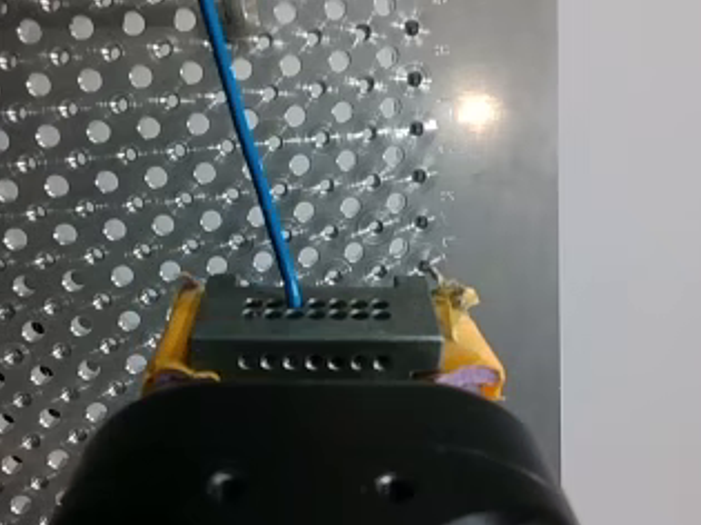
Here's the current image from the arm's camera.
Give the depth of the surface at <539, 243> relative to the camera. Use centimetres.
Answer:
33.0
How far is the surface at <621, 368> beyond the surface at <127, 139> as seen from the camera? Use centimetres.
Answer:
9.2
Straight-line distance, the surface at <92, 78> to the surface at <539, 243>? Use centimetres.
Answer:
21.5
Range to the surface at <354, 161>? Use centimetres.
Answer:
30.9
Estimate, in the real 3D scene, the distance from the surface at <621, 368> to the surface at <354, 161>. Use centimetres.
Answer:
18.7
